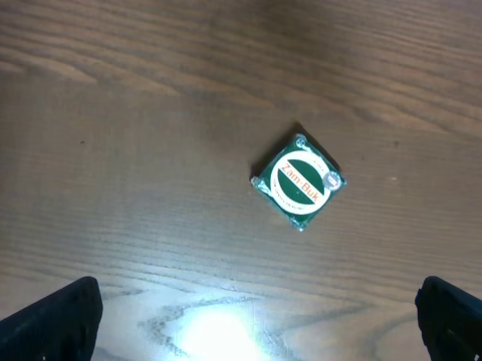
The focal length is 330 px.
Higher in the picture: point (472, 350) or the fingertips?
the fingertips
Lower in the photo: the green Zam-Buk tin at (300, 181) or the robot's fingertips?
the robot's fingertips
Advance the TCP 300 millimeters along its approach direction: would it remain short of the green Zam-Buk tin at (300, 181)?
no
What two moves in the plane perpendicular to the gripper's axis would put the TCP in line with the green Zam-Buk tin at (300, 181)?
right 38 millimeters, down 55 millimeters
